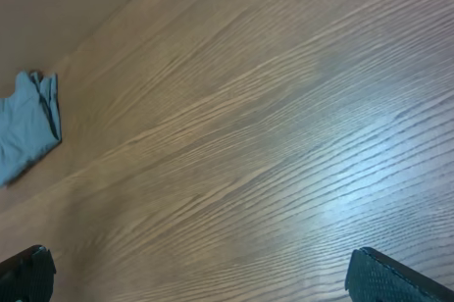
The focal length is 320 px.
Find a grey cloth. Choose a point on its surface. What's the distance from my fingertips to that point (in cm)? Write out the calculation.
Where the fingertips would meet: at (199, 264), depth ≈ 9.5 cm
Grey cloth: at (27, 130), depth ≈ 83.4 cm
Forward = object depth - fingertip depth = 83.4 - 9.5 = 73.9 cm
Right of the fingertips ≈ -45.3 cm
Down from the fingertips ≈ -7.9 cm
Distance = sqrt(forward^2 + right^2 + down^2) = sqrt(73.9^2 + (-45.3)^2 + (-7.9)^2) = 87.0 cm
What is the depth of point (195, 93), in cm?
57.8
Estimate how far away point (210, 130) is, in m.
0.539
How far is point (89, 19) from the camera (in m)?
0.803
